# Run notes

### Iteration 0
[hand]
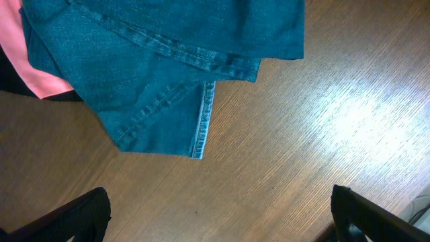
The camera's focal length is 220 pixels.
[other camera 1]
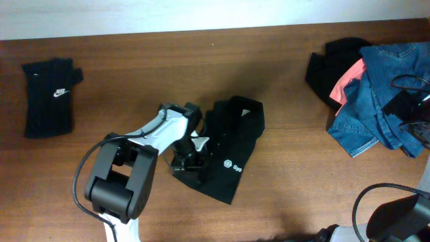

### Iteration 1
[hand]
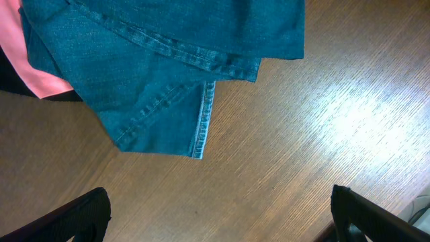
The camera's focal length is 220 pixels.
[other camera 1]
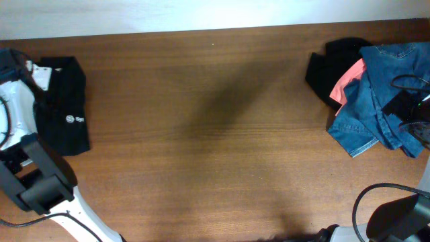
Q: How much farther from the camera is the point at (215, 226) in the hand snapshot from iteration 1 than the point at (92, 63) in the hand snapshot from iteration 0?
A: 11.4 centimetres
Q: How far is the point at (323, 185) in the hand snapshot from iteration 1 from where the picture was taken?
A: 30.9 centimetres
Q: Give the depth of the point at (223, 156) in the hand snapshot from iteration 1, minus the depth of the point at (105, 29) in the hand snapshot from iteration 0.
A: 10.2 centimetres
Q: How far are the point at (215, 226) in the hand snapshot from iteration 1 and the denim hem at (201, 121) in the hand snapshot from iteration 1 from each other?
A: 16.1 centimetres
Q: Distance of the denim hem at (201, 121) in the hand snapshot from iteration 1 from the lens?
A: 28.4 centimetres
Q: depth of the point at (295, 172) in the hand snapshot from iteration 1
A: 30.6 centimetres
